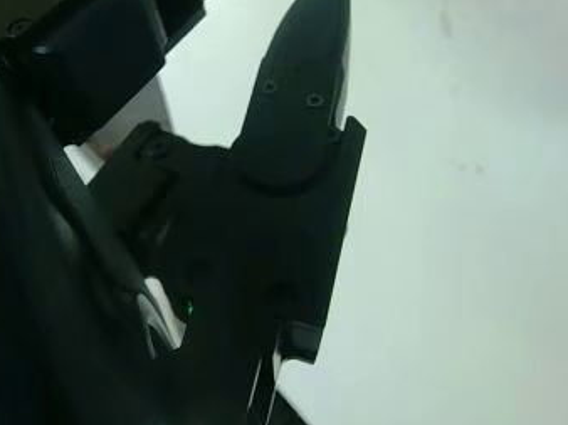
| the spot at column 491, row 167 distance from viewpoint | 0.271 m |
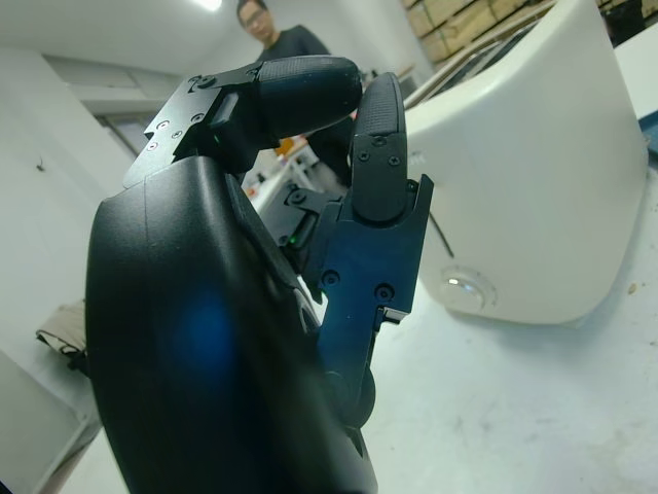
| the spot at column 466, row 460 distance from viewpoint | 0.182 m |
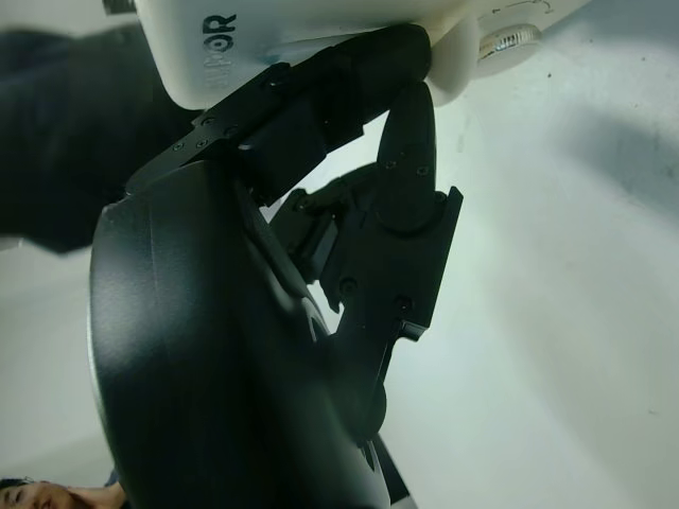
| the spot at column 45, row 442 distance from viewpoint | 1.463 m |
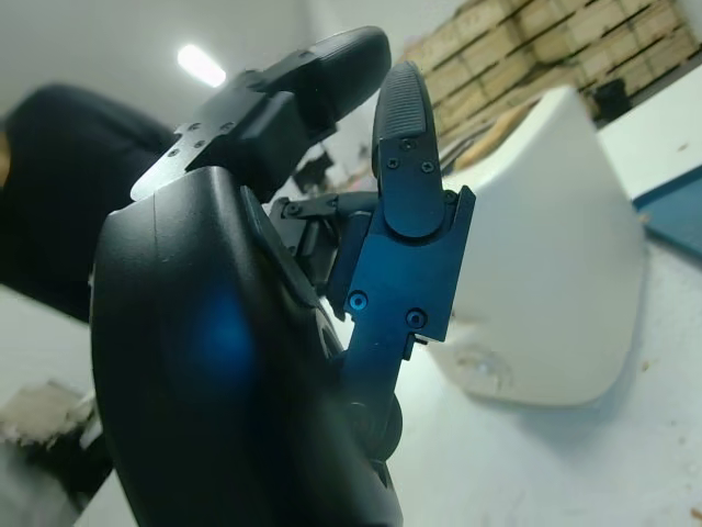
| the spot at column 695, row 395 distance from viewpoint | 0.174 m |
